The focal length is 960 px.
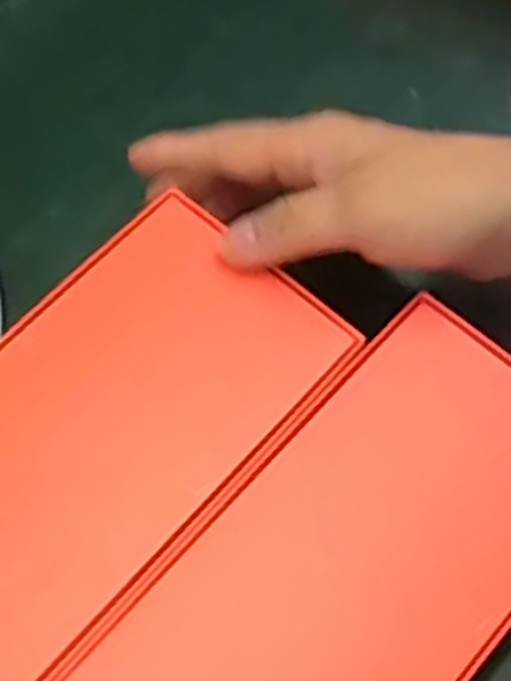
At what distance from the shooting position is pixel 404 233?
0.981 ft

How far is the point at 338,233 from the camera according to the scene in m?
0.302

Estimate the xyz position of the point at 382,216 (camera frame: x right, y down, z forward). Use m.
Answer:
(0.040, -0.038, 0.297)

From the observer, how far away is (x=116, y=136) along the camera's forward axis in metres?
0.423

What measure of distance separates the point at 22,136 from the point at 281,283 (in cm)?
16.1

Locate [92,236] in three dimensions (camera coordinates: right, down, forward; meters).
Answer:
(-0.067, -0.043, 0.402)

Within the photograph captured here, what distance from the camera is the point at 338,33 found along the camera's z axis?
1.466ft

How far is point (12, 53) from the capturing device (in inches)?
17.16

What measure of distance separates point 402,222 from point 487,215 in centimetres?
2.7

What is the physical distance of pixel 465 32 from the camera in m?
0.443

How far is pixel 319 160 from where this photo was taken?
1.032 feet

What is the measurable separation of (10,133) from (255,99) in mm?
108

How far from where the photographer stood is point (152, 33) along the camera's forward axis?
1.447 ft

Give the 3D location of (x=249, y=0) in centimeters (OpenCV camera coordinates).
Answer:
(-0.2, -15.5, 44.8)

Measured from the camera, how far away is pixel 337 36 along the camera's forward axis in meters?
0.446
